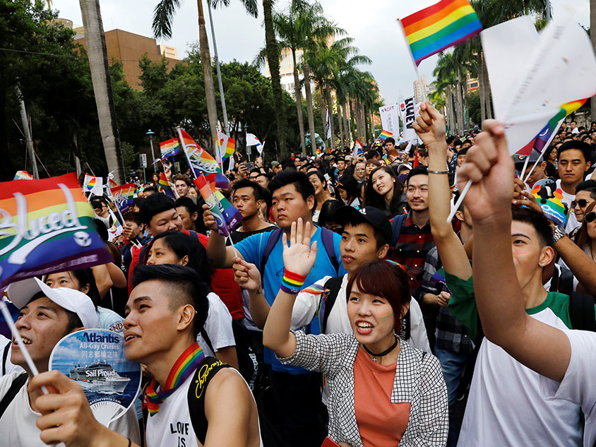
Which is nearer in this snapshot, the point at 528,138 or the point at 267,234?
the point at 528,138

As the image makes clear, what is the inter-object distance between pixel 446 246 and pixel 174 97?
35348 mm

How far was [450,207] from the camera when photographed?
8.24 feet

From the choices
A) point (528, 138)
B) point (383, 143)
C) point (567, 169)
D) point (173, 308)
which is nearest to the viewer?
point (528, 138)

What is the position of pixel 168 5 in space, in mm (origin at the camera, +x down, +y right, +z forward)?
(-8805, -5229, 18594)

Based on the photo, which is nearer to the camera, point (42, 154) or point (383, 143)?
point (383, 143)

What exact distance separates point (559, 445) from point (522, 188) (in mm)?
1493

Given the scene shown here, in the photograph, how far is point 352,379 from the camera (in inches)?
89.8

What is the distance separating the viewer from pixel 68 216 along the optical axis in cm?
171

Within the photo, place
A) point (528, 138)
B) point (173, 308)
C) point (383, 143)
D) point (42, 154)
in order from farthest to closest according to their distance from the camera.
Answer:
point (42, 154), point (383, 143), point (173, 308), point (528, 138)

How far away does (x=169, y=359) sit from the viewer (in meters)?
2.04

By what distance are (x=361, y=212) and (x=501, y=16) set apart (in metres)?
26.9

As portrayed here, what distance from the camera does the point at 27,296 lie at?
224 centimetres

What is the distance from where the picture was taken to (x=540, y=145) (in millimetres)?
3533

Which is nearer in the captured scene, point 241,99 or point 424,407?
point 424,407

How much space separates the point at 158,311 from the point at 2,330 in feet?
4.51

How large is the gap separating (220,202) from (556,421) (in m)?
2.68

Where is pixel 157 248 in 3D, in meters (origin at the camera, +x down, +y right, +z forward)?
(0.18, -1.00, 3.28)

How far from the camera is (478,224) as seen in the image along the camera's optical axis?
3.99 feet

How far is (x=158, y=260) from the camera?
3198 mm

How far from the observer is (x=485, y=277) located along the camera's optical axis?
49.3 inches

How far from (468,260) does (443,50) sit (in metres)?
1.04

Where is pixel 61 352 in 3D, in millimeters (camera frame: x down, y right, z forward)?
(505, -932, 1811)
